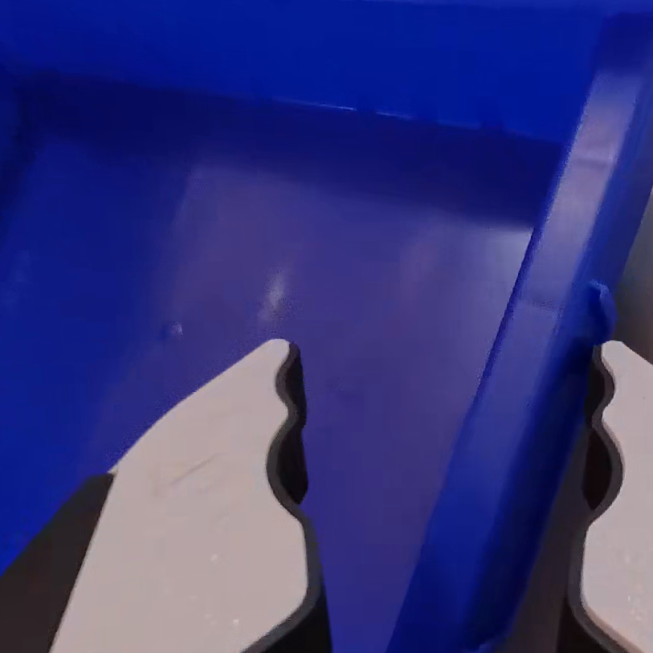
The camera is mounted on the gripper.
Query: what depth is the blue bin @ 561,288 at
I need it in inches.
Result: It's 4.9 inches away.
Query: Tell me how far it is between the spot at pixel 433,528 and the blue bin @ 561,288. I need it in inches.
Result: 2.2 inches
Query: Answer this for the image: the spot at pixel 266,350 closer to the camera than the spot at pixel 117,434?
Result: yes
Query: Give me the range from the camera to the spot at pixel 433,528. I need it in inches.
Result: About 5.0 inches.
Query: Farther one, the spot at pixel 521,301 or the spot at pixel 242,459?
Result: Probably the spot at pixel 521,301.
